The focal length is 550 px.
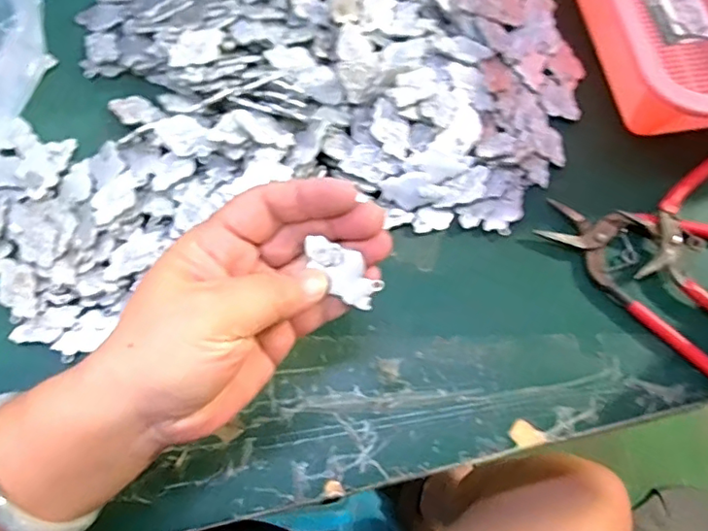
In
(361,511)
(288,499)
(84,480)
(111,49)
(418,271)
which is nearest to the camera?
(84,480)

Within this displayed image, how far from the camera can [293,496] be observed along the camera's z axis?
0.981 ft

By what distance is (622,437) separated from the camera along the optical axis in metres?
1.02

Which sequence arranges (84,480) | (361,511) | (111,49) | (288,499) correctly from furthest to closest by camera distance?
(361,511) > (111,49) > (288,499) > (84,480)

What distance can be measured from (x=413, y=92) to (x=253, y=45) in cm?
11.4

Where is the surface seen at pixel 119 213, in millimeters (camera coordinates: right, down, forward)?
(-141, -32, 333)

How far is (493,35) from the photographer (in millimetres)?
374

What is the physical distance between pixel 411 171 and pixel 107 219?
0.19 m

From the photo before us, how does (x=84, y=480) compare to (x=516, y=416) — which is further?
(x=516, y=416)

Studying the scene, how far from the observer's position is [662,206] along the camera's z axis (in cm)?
34.8

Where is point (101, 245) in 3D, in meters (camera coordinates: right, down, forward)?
(-0.151, -0.012, 0.328)

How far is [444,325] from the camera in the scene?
13.02 inches

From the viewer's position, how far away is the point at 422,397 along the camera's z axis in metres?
0.32

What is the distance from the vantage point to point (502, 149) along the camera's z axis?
1.150 feet

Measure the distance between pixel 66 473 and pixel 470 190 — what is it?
0.26 meters

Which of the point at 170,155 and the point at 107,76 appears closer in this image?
the point at 170,155

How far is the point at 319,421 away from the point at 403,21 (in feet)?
0.89

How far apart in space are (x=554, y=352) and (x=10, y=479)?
27.8 cm

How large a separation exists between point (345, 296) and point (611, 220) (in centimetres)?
19.7

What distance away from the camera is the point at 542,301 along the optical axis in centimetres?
33.7

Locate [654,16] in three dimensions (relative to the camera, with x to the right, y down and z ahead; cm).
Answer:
(21.6, -17.9, 40.6)

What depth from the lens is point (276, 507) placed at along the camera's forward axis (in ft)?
0.98
